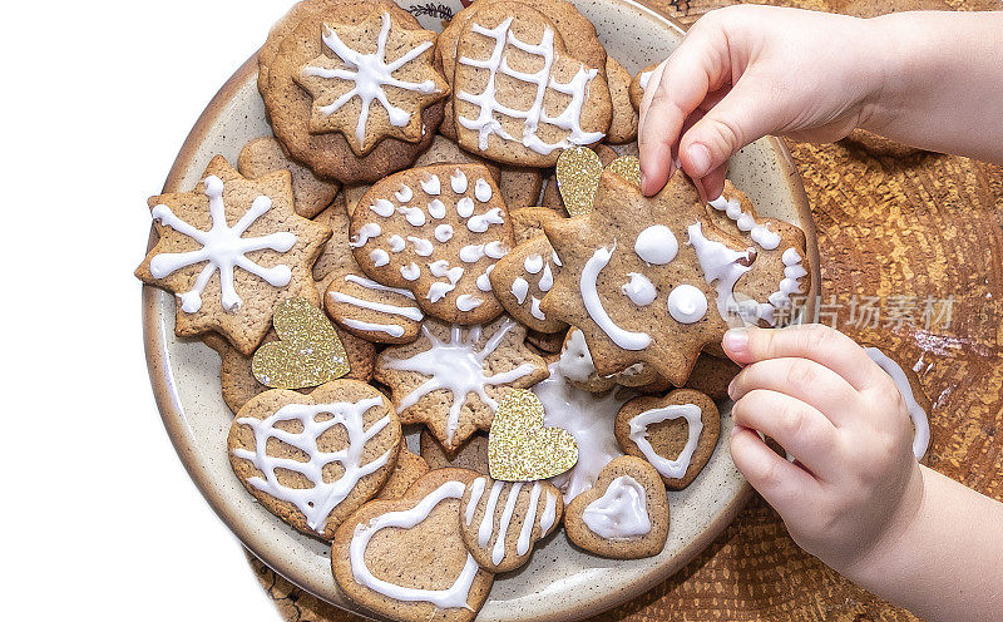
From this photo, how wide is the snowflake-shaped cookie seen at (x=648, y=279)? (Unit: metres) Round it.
0.08 metres or so.

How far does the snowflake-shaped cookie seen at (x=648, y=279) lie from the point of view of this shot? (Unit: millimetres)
Maybe 504 millimetres.

